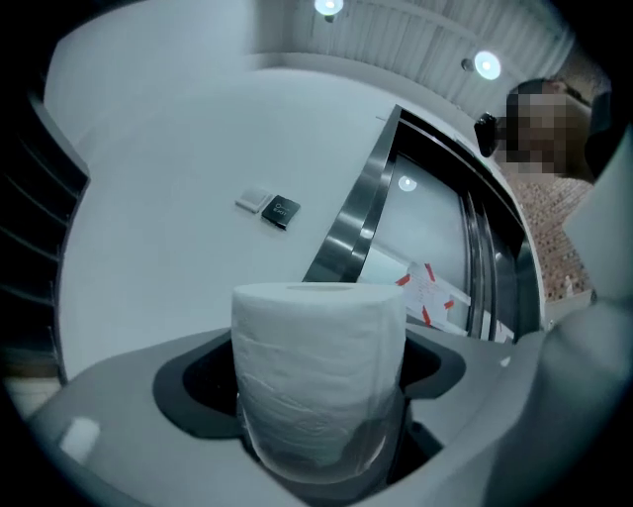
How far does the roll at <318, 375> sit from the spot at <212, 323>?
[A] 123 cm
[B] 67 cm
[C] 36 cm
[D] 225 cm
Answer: [C] 36 cm
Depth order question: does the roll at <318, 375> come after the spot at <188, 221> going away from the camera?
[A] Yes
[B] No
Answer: [B] No
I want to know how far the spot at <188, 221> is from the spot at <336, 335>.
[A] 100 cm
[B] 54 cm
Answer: [B] 54 cm
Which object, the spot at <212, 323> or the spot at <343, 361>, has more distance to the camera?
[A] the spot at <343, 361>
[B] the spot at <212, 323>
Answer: [B] the spot at <212, 323>
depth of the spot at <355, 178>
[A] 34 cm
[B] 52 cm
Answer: [B] 52 cm
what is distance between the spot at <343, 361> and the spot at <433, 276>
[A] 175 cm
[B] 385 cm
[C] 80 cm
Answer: [C] 80 cm
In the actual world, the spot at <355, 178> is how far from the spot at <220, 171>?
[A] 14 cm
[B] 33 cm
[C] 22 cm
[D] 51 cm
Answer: [D] 51 cm
